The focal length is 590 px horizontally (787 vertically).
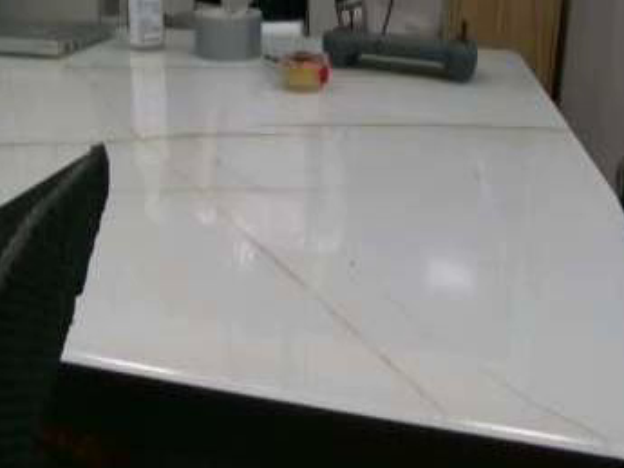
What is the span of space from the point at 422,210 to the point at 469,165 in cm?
10.4

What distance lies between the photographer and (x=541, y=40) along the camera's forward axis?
220.2cm

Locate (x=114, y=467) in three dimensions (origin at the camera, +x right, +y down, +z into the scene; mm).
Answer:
(-420, 369, 1271)

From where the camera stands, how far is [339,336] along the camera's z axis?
0.321m

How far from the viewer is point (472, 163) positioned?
0.533 m

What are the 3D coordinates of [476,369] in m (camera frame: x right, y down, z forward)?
(0.083, 0.050, 0.302)

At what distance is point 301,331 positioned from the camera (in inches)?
12.75

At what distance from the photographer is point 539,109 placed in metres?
0.685

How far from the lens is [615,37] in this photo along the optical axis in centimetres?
103.0

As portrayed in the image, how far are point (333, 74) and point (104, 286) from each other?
1.661ft

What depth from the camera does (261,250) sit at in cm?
39.6

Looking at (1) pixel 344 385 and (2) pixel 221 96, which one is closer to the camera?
(1) pixel 344 385

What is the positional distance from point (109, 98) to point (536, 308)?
518 millimetres

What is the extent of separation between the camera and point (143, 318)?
12.88 inches

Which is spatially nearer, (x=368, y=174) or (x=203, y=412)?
(x=203, y=412)

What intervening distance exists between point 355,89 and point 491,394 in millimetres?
491

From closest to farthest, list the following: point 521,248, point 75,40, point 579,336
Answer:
point 579,336
point 521,248
point 75,40

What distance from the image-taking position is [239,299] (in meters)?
0.346

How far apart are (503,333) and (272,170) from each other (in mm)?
243

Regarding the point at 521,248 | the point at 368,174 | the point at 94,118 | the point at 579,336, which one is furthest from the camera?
the point at 94,118

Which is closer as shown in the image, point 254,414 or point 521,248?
point 254,414

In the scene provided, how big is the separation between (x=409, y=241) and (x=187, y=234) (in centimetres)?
15.5

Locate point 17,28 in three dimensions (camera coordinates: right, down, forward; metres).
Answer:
(-0.482, -0.252, 0.922)
